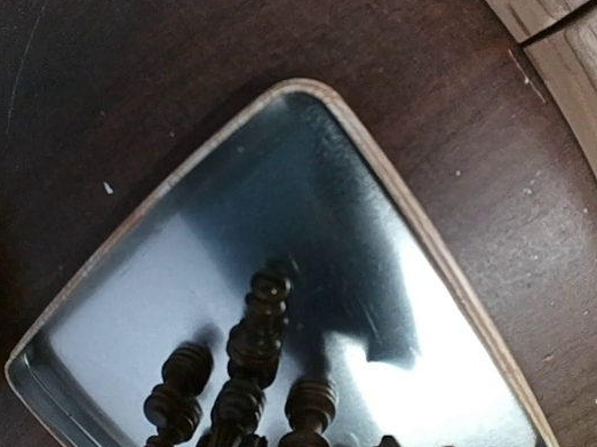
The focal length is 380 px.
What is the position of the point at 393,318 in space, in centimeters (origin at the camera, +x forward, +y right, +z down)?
(11.0, 2.8, 2.8)

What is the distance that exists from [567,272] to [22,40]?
0.20m

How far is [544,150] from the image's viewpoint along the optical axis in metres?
0.10

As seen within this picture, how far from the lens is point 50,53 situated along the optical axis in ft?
0.35

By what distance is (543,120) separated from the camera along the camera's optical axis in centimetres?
9.3

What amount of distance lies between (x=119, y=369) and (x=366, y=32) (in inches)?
5.55

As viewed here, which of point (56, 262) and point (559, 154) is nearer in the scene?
point (559, 154)

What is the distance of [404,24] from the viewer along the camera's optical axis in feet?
0.31

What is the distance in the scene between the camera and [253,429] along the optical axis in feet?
0.31

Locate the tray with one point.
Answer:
(420,244)

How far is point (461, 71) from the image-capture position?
94 millimetres

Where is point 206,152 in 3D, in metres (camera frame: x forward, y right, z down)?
(0.096, -0.024, -0.018)

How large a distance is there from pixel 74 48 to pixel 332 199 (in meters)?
0.10

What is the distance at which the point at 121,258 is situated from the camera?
117 mm

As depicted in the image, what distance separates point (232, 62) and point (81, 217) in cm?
7.2

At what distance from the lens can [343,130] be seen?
0.10m

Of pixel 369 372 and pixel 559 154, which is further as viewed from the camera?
pixel 369 372

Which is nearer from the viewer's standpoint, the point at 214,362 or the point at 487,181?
the point at 487,181
